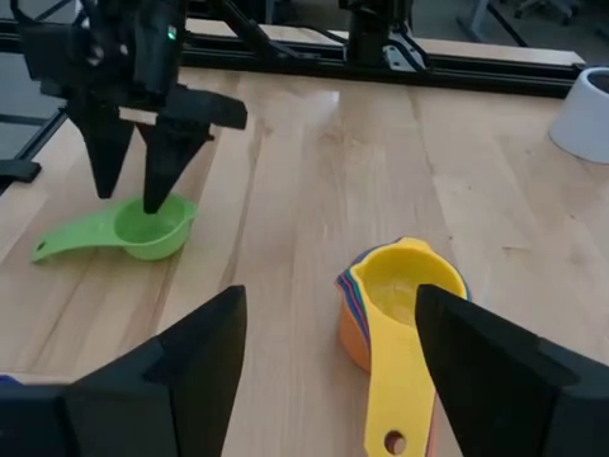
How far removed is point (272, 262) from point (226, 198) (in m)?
0.088

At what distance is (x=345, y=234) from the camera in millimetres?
368

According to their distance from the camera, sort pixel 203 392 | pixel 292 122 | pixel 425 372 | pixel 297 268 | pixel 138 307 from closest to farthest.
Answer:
pixel 203 392 < pixel 425 372 < pixel 138 307 < pixel 297 268 < pixel 292 122

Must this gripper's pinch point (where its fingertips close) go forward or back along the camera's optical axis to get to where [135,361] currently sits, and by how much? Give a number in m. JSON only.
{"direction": "back", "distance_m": 0.045}

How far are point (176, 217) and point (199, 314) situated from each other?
264 mm

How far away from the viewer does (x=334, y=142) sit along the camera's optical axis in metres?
0.466

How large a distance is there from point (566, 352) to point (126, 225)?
1.043 feet

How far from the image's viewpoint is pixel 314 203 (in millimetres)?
393

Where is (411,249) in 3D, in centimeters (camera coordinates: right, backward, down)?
(7.0, -27.1, 1.4)

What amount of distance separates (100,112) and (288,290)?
208mm

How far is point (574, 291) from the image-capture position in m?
0.342

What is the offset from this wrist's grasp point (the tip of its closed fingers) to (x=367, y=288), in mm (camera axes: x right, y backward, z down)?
(33, -152, 19)

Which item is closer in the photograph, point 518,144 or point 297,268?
point 297,268

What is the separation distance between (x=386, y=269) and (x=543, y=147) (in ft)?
1.105

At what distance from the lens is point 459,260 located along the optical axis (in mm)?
356

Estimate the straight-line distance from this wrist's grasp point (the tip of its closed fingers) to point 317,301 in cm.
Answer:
20.9

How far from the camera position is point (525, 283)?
0.345 metres

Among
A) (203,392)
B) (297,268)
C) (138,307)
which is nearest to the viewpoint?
(203,392)

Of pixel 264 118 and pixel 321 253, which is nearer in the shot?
pixel 321 253

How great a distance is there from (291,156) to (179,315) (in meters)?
0.217

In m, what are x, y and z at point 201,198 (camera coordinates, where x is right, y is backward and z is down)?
(-0.098, -0.385, -0.028)

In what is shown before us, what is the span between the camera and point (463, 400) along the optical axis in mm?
83

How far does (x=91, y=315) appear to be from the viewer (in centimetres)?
28.9

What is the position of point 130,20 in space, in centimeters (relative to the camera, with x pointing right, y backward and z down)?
(-11.7, -26.8, -13.9)

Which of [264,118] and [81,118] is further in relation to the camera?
[264,118]

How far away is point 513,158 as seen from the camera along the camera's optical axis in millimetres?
471

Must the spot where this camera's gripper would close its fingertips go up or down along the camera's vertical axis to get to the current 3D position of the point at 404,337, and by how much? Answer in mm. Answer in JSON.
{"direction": "down", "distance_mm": 41}
